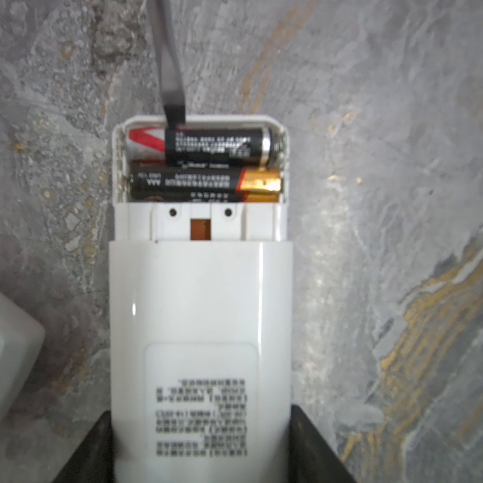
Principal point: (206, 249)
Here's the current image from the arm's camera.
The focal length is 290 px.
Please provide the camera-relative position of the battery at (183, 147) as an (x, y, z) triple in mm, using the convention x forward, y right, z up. (83, -4, 30)
